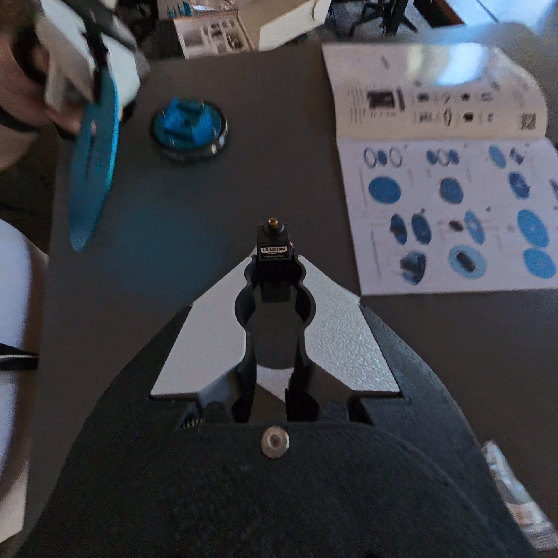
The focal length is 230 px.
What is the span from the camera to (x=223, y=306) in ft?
0.308

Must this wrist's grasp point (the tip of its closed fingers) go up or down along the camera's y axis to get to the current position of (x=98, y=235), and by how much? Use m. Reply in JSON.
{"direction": "up", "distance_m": 0.035}

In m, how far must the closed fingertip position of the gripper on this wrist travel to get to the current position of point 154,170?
0.233

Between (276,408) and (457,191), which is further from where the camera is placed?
(457,191)

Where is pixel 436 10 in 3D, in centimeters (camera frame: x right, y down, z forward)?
(86.2, -146.5, 128.0)

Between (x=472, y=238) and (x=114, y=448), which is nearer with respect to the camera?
(x=114, y=448)

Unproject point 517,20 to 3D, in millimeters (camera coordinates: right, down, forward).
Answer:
(1173, -1270, 1151)

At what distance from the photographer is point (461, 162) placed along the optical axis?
299 mm

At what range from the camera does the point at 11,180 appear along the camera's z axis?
160.7cm

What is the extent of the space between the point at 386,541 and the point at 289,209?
0.872 feet

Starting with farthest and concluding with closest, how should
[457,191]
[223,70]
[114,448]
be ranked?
1. [223,70]
2. [457,191]
3. [114,448]

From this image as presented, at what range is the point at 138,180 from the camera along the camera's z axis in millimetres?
280

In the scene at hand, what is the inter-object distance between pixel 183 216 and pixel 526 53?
599 mm

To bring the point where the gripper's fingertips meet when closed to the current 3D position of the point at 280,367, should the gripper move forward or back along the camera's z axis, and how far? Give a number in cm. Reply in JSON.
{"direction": "forward", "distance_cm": 6.4}

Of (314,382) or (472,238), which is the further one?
(472,238)

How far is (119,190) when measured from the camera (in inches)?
10.83

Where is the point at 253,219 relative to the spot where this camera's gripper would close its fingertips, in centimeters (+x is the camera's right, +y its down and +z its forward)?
(-2.8, -5.4, 11.4)

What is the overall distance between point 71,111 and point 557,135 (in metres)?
0.588

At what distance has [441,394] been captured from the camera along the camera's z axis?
0.063 m

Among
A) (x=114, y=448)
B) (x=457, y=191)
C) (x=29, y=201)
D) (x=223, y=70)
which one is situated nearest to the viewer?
(x=114, y=448)

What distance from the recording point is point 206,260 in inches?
9.82

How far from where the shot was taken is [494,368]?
0.724 feet

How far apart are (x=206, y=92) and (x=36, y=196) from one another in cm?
200.8

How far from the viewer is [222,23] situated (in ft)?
3.536

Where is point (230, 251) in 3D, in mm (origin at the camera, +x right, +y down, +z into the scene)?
(-52, -30, 254)

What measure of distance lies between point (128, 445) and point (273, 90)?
0.420 meters

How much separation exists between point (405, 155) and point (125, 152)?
1.164 ft
